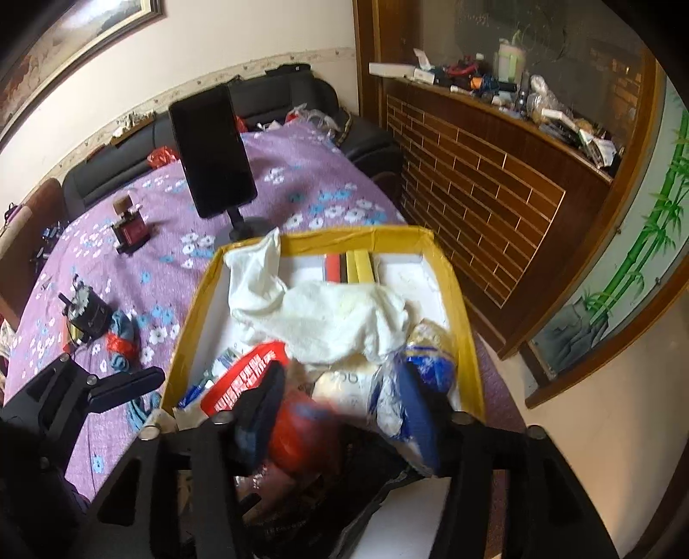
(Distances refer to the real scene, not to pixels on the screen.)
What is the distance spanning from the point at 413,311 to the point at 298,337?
11.5 cm

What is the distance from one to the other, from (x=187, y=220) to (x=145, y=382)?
34.5cm

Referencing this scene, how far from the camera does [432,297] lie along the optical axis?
0.798 feet

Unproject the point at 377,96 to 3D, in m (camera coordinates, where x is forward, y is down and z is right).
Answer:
(1.158, -1.127, 0.211)

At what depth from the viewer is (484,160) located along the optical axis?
651 mm

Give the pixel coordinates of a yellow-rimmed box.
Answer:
(457, 293)

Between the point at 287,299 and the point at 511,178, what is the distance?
2.444 feet

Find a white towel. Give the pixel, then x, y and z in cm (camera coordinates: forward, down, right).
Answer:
(336, 318), at (19.1, 1.6, -0.3)

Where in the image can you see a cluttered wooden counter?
[495,172]

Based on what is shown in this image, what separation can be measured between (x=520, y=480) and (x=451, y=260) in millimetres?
1101

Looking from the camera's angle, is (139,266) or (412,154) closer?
(139,266)

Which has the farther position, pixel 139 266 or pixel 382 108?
pixel 382 108

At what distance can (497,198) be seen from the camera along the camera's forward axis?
2.233ft

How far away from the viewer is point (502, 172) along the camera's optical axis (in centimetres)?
61.0

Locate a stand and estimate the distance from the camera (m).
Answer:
(243, 228), 0.341 m

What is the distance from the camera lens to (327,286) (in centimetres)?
22.6

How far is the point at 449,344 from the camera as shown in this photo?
184 mm

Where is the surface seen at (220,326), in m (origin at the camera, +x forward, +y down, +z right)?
(0.252, 0.030, -0.123)

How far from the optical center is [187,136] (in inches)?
8.92

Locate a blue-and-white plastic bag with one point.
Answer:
(392, 387)

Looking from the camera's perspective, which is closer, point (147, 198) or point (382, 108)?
point (147, 198)

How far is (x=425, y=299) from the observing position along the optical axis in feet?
0.797
